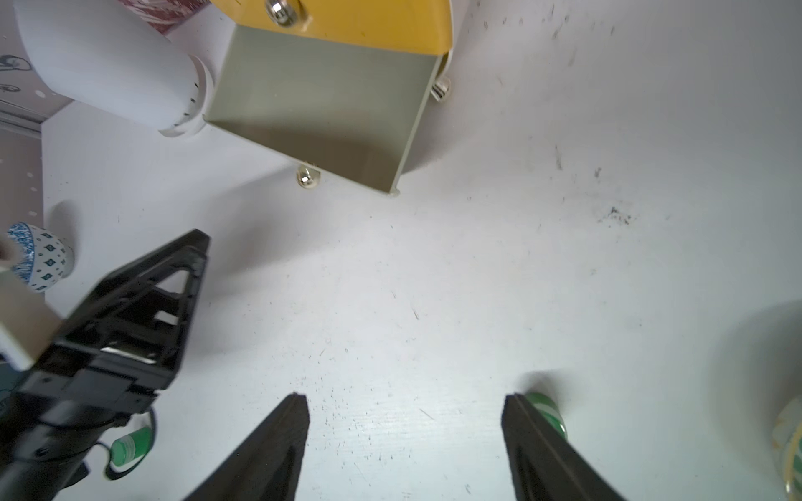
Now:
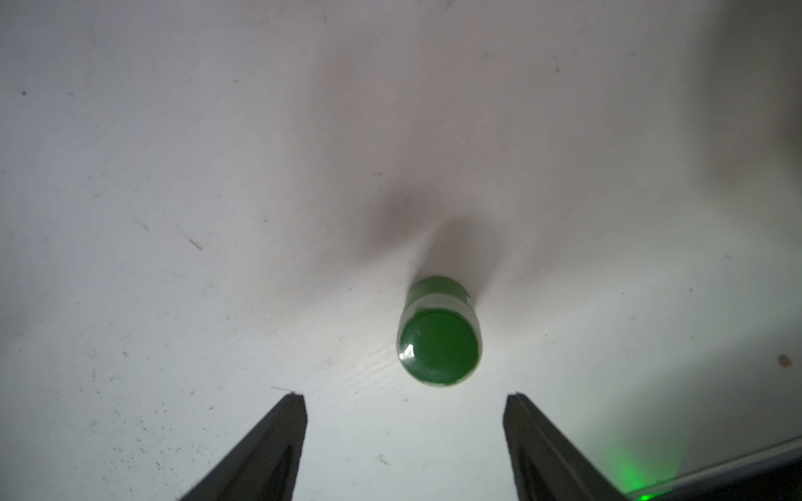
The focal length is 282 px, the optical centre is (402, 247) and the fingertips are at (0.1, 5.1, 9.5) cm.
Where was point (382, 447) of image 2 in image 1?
[471, 481]
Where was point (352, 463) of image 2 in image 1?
[447, 481]
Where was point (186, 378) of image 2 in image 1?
[373, 380]
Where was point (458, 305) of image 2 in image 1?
[554, 413]
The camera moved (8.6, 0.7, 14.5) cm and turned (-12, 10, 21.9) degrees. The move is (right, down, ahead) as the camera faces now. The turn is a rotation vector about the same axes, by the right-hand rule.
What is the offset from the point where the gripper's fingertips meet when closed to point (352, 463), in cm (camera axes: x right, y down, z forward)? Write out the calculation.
Same point in image 1: (447, 481)
Lens distortion: small, but non-square pixels can throw off triangulation
Depth by eye ≈ 16.9 cm
Right of the camera ≈ -3.0 cm
Down from the camera ≈ 12.1 cm
From the fingertips = (right, down, depth) - fingertips = (-3.0, 12.1, 16.9) - (0.1, 5.1, 9.5) = (-3.1, 7.0, 7.4) cm
If I closed now, would that point be between the fingertips? no
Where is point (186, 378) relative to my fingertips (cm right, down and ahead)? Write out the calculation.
Same point in image 1: (373, 380)
Lens distortion: small
Without the rotation = (373, 380) rotated by (12, -10, -21.9) degrees = (366, 326)
Parallax in x = 366 - 186 = 180 px
Pixels from centre = 366 - 402 = -36 px
Depth = (focal length · move right - pixels from centre · move ahead) / parallax = (282 · 8.6 - (-36) · 14.5) / 180 = (2425.2 - (-522)) / 180 = 2947.2 / 180 = 16.4 cm
Right of the camera ≈ -12.6 cm
Down from the camera ≈ 7.1 cm
From the fingertips = (right, down, depth) - fingertips = (-12.6, 7.1, 16.4) - (0.1, 5.1, 9.5) = (-12.7, 2.0, 6.9) cm
If I closed now, would that point be between the fingertips? no
